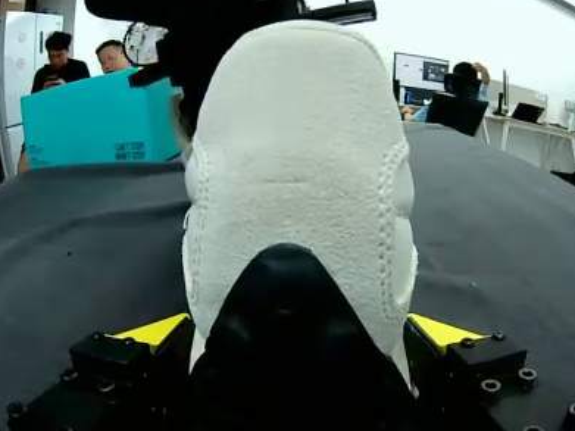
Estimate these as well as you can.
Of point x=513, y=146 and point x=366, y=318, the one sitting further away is point x=513, y=146.
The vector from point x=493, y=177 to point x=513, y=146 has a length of 3424 millimetres.
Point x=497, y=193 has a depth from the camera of 307 millimetres.
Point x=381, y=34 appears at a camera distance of 2664 millimetres.
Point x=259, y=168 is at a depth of 75 millimetres.
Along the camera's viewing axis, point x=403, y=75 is 2713 millimetres out.
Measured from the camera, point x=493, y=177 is 368 millimetres away.
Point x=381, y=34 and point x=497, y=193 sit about 3050 millimetres from each other.
